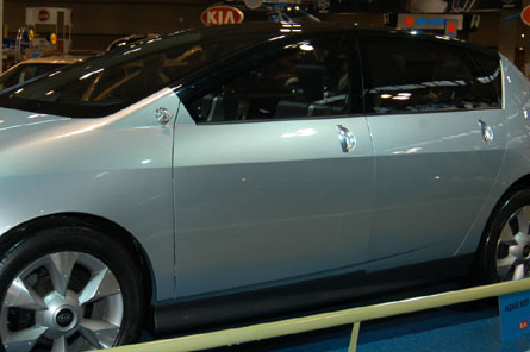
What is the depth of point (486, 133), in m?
4.206
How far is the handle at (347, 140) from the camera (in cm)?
370.4
